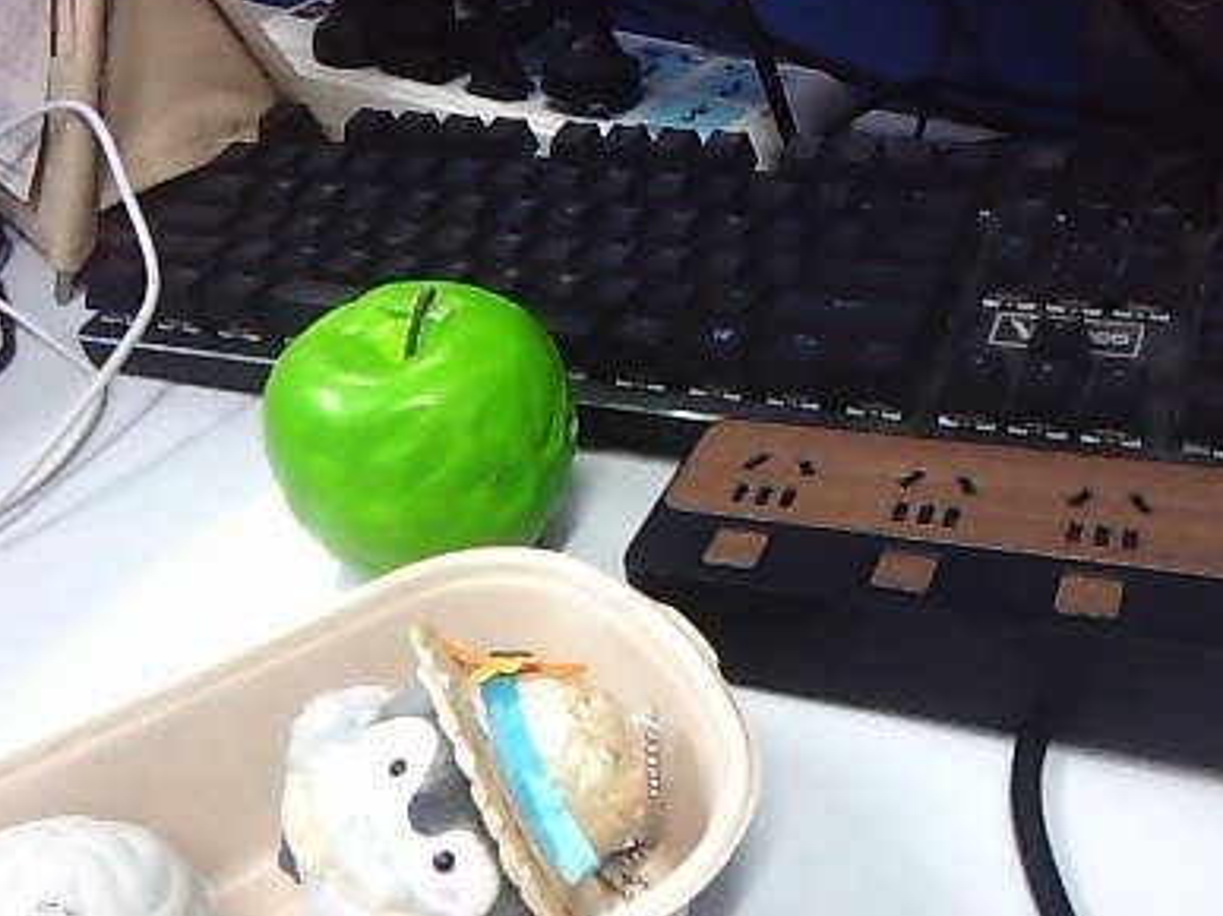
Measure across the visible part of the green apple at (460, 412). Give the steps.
Actual size ≈ 7.9 cm
Edge pixels: (266, 454), (569, 390)
Size in pixels = √((569 − 266)² + (454 − 390)²) = 310 px
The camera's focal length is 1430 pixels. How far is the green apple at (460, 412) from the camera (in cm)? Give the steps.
Distance from the camera = focal length × actual size ÷ size in pixels = 1430 × 7.9 ÷ 310 = 36.4 cm
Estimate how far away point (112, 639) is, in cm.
38.5
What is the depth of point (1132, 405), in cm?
37.9
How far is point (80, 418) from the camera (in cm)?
47.0
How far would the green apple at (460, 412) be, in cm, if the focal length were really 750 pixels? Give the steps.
Distance from the camera = focal length × actual size ÷ size in pixels = 750 × 7.9 ÷ 310 = 19.1 cm
